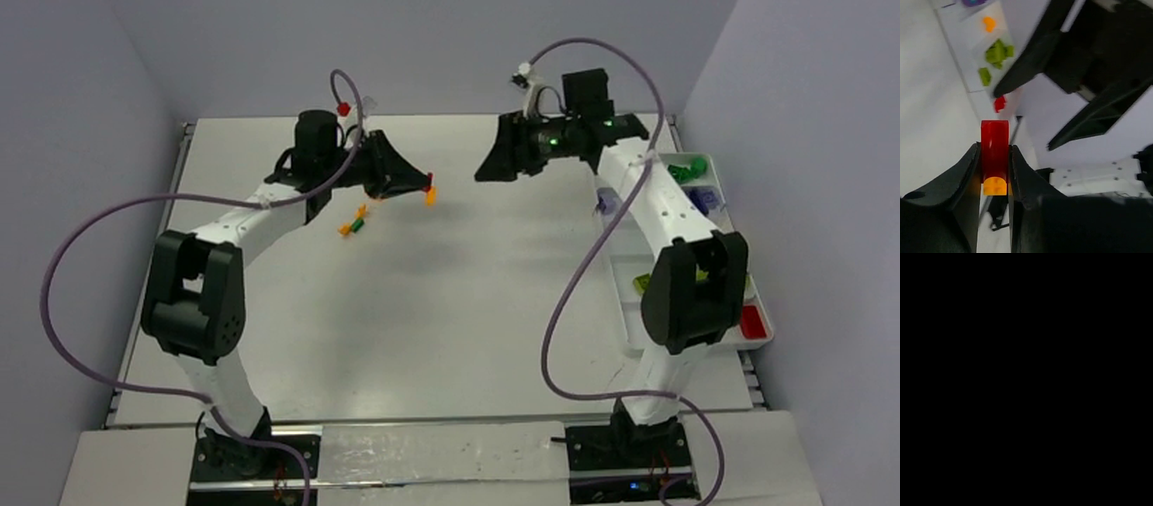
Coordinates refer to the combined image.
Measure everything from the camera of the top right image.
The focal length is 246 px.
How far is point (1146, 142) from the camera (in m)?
0.791
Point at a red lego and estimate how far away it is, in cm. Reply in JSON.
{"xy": [994, 138], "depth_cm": 13.8}
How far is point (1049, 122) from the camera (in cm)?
84.1
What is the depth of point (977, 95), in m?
0.533
